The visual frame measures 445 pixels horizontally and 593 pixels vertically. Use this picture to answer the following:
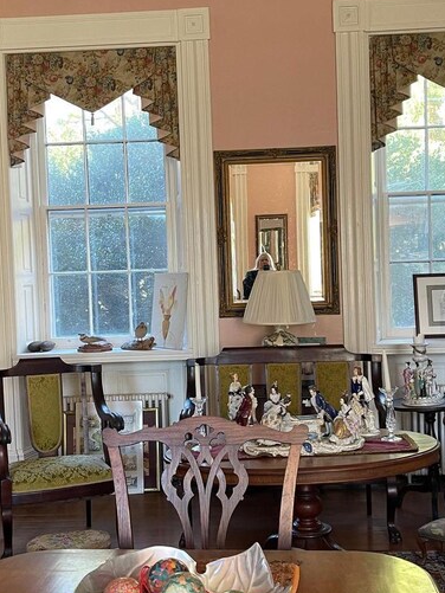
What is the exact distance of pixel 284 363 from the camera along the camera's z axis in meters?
5.08

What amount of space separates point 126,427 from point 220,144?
1.99 meters

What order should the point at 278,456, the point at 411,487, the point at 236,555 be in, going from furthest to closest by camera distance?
the point at 411,487, the point at 278,456, the point at 236,555

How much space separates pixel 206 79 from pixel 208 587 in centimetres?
422

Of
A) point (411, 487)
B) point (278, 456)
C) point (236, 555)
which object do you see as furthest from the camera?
point (411, 487)

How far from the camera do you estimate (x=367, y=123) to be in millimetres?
5337

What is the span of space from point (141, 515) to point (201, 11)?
3212 mm

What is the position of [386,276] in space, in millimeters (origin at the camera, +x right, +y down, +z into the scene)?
(1108, -136, 5602)

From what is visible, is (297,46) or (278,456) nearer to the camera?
(278,456)

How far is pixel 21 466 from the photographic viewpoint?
446cm

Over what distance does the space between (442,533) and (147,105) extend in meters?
3.22

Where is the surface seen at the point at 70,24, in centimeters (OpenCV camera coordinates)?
(-100, -179, 545)

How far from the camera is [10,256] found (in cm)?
549

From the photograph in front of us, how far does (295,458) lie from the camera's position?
2279 mm

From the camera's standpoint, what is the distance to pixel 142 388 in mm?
5595

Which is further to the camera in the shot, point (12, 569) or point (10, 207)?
point (10, 207)

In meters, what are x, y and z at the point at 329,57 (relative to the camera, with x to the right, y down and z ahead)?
(0.69, -1.54, 5.34)

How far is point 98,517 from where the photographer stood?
5080 mm

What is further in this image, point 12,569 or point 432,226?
point 432,226

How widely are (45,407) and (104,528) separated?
0.78 meters

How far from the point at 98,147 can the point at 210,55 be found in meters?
1.02

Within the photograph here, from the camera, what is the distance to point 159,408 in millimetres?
5583

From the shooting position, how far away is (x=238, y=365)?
5152 mm
